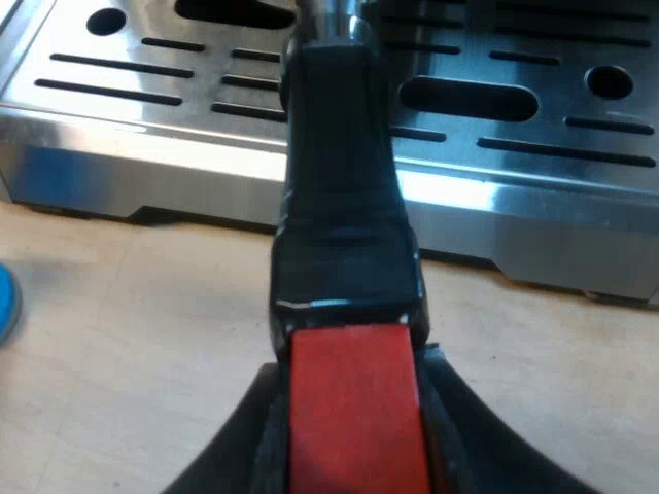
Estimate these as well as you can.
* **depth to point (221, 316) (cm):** 28
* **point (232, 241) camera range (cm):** 30
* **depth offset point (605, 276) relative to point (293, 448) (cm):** 16
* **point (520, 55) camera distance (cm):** 27
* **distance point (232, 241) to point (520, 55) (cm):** 15
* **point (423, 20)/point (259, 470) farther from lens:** point (423, 20)
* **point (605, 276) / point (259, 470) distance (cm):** 21
